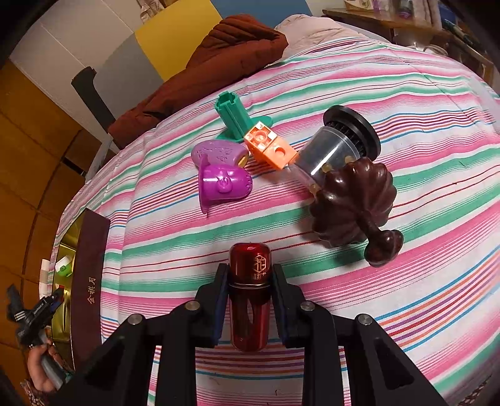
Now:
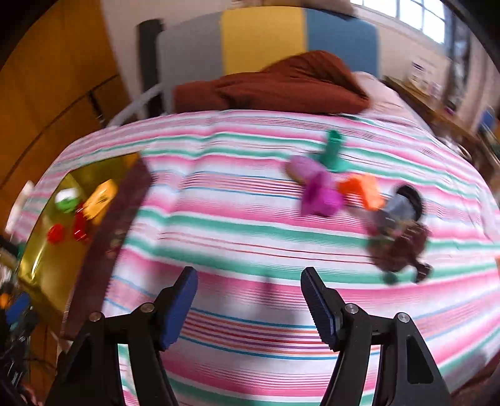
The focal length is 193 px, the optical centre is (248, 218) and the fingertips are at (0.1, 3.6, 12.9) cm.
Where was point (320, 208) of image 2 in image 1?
[216, 195]
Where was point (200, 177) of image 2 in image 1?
[135, 206]
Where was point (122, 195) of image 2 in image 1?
[92, 247]
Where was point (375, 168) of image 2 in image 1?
[309, 107]
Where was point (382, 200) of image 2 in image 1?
[297, 150]
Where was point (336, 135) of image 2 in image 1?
[227, 100]
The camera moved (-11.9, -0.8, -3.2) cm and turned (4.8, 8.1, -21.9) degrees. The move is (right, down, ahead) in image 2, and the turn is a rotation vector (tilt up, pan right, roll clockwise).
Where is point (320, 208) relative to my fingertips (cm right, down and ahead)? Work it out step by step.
In image 1: (216, 195)
Lens distortion: small
With the camera's turn undone = (216, 195) rotated by (-4.8, -8.1, 21.9) degrees = (196, 195)
Parallax in x = 196 - 320 = -124 px
Pixels from centre = 196 - 248 = -52 px
Depth = (focal length · move right - pixels from centre · move ahead) / parallax = (193 · (-11.9) - (-52) · (-3.2)) / (-124) = (-2296.7 - 166.4) / (-124) = -2463.1 / (-124) = 19.9 cm
Right of the camera ≈ 7.7 cm
Down from the camera ≈ -1.1 cm
From the fingertips = (right, down, depth) - fingertips = (7.7, -1.1, 19.9) - (0.1, 3.6, 12.9) = (7.6, -4.7, 7.0) cm
Between the fingers? no
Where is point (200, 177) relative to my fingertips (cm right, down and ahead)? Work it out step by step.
In image 1: (135, 206)
Lens distortion: too large to triangulate
Depth ≈ 25.8 cm
Right of the camera ≈ -6.7 cm
Down from the camera ≈ -5.7 cm
From the fingertips = (right, down, depth) - fingertips = (-6.7, -5.7, 25.8) - (0.1, 3.6, 12.9) = (-6.8, -9.3, 12.9) cm
Between the fingers? no
